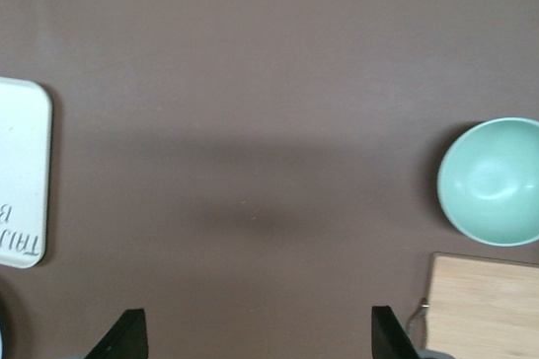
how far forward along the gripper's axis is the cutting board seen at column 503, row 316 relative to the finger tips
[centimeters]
26.3
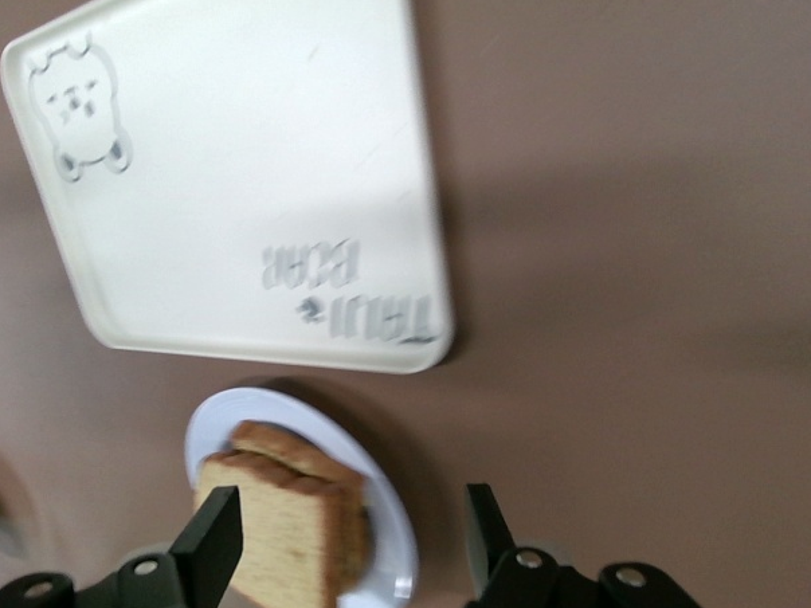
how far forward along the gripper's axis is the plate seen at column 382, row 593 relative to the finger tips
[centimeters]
20.6
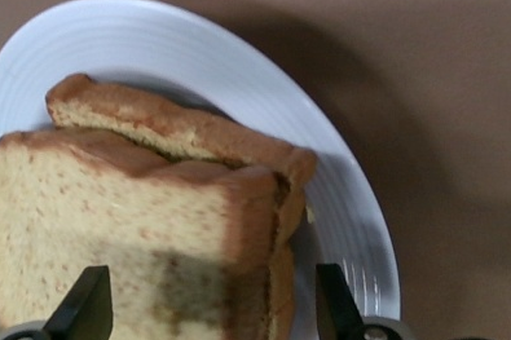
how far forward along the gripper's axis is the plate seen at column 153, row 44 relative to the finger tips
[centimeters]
3.1
